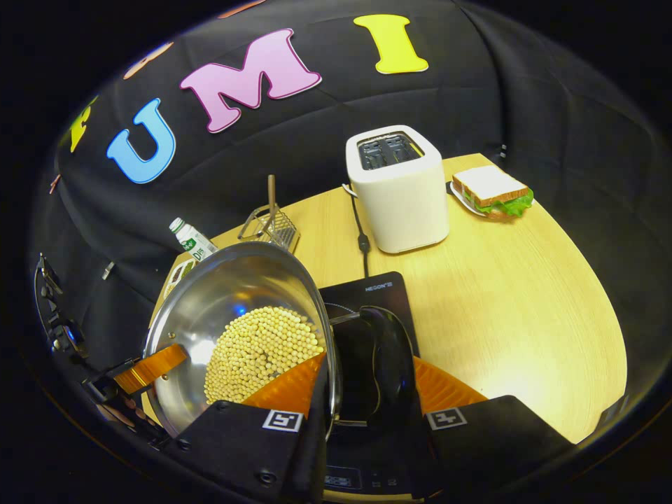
**what is distance of the surface at x=430, y=402 to the camera
A rough figure will do. Use a full sentence.**
The camera's distance to the surface at x=430, y=402 comes out to 7 centimetres.

**Find the distance between the surface at x=463, y=175 and the camera. A rough figure will do. Tell me briefly.**
The surface at x=463, y=175 sits 36 centimetres from the camera.

**the surface at x=347, y=297 vs the surface at x=305, y=234, which is further away
Use a full sentence.**
When the surface at x=347, y=297 and the surface at x=305, y=234 are compared by camera distance, the farther is the surface at x=305, y=234.

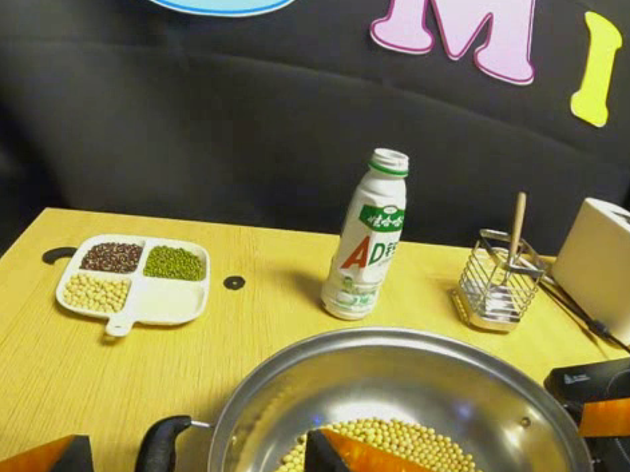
**what is distance of the surface at x=127, y=215 to the camera
A rough figure will do. Use a full sentence.**
The camera's distance to the surface at x=127, y=215 comes out to 59 centimetres.

**Find the distance between the surface at x=315, y=419 and the camera. A rough figure will do. Tell me briefly.**
The surface at x=315, y=419 sits 31 centimetres from the camera.

**the surface at x=210, y=218 vs the surface at x=381, y=340, which is further away
Use a full sentence.**
When the surface at x=210, y=218 and the surface at x=381, y=340 are compared by camera distance, the farther is the surface at x=210, y=218.

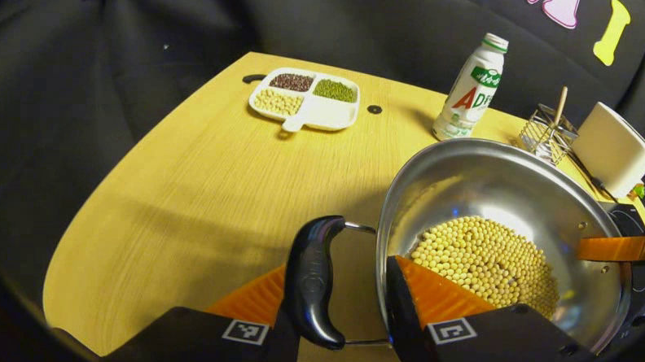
**what is distance of the surface at x=265, y=77 to the camera
A rough figure will do. Use a full sentence.**
The camera's distance to the surface at x=265, y=77 comes out to 42 centimetres.

**Find the distance between the surface at x=489, y=189 and the camera. A rough figure will do. Tell me briefly.**
The surface at x=489, y=189 sits 23 centimetres from the camera.

**the surface at x=188, y=311 vs the surface at x=125, y=93, which is further away
Use a full sentence.**
When the surface at x=188, y=311 and the surface at x=125, y=93 are compared by camera distance, the farther is the surface at x=125, y=93.

